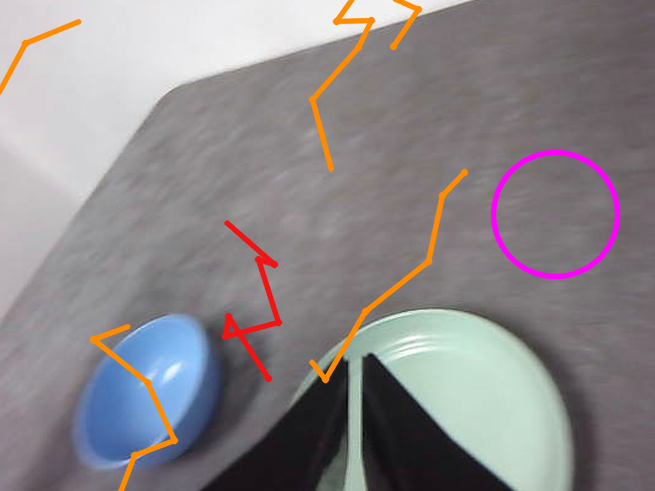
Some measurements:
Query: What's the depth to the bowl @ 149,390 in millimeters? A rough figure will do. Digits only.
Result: 536
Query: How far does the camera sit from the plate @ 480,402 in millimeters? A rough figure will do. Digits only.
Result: 368
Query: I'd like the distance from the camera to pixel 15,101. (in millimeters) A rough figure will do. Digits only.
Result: 1154
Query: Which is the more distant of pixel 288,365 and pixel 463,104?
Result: pixel 463,104
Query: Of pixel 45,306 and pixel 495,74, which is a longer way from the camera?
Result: pixel 45,306
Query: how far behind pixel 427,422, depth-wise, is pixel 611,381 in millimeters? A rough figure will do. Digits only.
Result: 246
